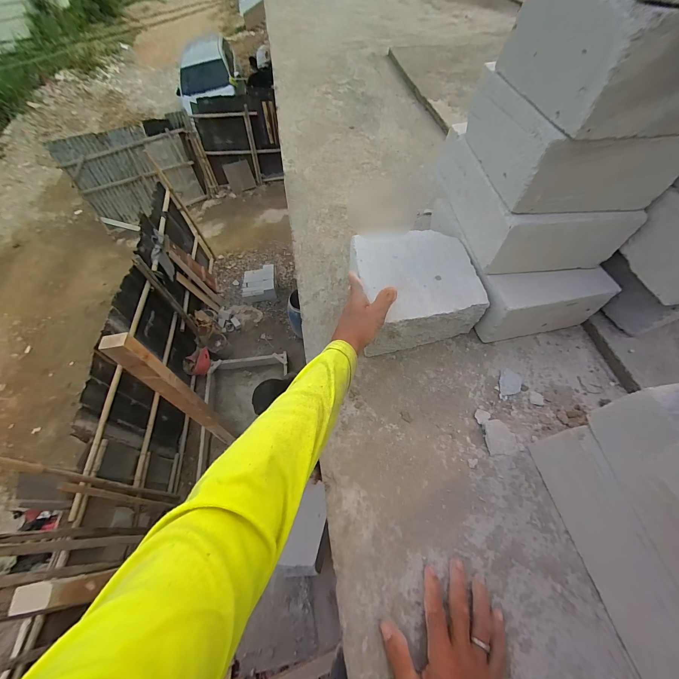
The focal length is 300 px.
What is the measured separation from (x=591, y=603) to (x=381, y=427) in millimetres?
312

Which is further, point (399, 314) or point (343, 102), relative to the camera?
point (343, 102)

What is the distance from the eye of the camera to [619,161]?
364mm

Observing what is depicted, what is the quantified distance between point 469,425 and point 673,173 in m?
0.427

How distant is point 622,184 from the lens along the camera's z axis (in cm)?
39.1

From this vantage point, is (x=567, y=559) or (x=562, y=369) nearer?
(x=567, y=559)

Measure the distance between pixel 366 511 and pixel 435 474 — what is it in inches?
4.42

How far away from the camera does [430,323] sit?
1.591ft

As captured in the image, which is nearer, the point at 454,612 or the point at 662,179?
the point at 454,612

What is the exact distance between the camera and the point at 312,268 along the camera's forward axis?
647mm

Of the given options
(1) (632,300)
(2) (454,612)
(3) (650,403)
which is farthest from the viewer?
(1) (632,300)

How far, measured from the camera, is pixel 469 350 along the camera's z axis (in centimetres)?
54.1

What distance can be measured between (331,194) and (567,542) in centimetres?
82.5

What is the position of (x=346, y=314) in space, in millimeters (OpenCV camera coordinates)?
(10, -35, 425)

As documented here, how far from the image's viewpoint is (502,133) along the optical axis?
43.1 cm

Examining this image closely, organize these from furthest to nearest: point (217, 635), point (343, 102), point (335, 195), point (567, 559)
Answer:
point (343, 102)
point (335, 195)
point (567, 559)
point (217, 635)

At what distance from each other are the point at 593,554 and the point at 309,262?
64.1 centimetres

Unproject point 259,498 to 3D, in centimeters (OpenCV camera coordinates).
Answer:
(-6.5, 12.9, 24.4)

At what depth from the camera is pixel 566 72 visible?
335mm

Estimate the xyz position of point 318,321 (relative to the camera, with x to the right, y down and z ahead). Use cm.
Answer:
(-4.0, -3.4, 57.5)

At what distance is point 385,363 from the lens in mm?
526

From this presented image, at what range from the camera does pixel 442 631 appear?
0.323 m

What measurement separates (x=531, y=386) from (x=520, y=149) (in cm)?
35.3
